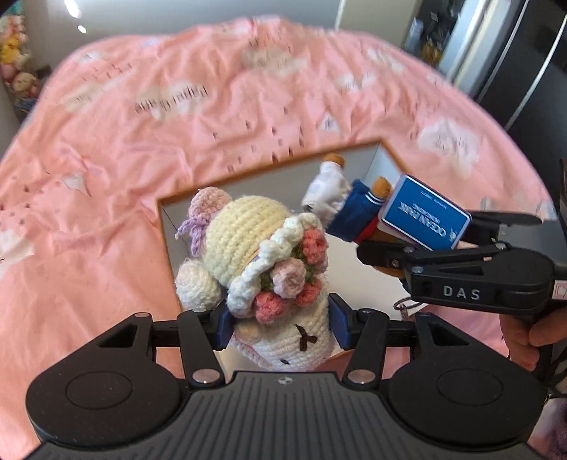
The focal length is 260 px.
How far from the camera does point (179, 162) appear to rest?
1.337ft

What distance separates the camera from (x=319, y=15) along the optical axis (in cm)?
151.1

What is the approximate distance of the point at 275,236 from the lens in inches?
4.17

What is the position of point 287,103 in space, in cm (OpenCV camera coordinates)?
(0.5, -30.3, 54.6)

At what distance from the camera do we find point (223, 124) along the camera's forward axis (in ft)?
1.586

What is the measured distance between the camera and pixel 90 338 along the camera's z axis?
0.685ft

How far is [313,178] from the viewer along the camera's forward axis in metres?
0.347

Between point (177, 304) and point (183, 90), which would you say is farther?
point (183, 90)

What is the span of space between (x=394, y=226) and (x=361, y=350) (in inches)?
4.66

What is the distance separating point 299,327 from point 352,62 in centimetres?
93.0

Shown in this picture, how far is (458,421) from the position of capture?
3.8 centimetres

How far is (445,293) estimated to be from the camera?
4.61 inches

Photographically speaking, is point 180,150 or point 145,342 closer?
point 145,342

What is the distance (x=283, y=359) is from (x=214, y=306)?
0.137 feet

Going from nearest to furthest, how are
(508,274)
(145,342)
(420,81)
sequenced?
1. (145,342)
2. (508,274)
3. (420,81)

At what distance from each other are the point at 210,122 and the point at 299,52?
50.1cm

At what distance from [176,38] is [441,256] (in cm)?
103.0

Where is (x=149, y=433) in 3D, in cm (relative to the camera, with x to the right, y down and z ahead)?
(-2.8, 4.1, 3.8)

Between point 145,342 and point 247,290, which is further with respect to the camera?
point 247,290

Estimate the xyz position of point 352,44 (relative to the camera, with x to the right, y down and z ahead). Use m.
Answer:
(0.287, -0.815, 0.873)

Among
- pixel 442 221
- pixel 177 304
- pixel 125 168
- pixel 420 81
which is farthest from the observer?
pixel 420 81

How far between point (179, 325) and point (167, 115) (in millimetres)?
534

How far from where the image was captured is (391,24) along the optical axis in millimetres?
1631
